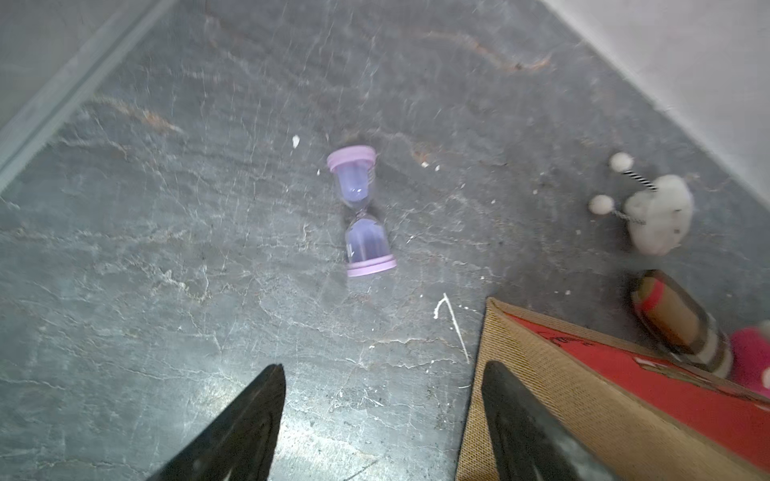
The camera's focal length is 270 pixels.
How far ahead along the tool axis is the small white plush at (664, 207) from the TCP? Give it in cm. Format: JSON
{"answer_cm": 22.1}
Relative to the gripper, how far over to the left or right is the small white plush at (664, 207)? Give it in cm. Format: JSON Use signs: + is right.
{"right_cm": 31.9}
